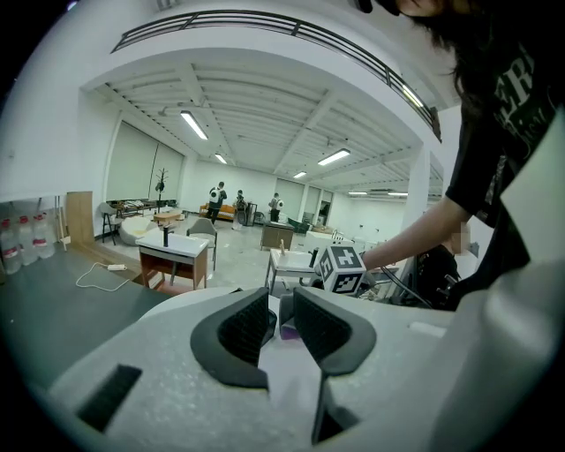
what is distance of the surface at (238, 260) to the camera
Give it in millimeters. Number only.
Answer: 2563
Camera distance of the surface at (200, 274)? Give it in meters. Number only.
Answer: 1.145
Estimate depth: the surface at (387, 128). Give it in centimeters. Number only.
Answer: 161.6
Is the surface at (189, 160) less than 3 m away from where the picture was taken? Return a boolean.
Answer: false
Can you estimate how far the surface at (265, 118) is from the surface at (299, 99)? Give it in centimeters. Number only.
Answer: 93.1
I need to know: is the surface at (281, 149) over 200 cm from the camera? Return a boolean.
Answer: true
